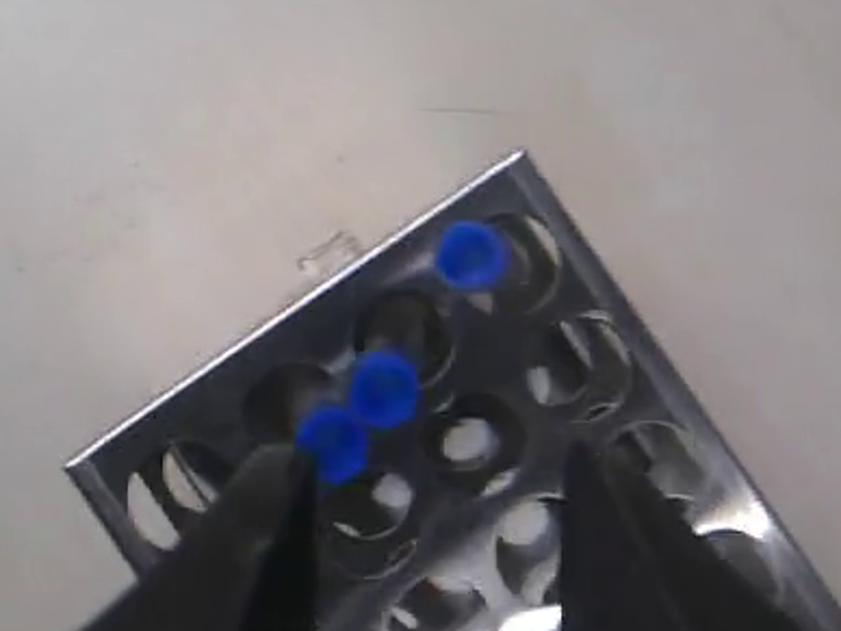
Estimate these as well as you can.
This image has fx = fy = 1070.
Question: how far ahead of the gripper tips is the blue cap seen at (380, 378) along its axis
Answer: 5.7 cm

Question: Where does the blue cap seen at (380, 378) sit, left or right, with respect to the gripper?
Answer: Left

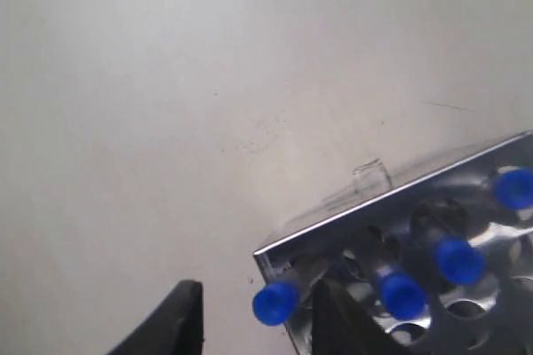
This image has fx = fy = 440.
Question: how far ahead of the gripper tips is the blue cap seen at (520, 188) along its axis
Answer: 1.6 cm

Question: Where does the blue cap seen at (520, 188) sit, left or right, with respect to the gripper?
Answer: Right

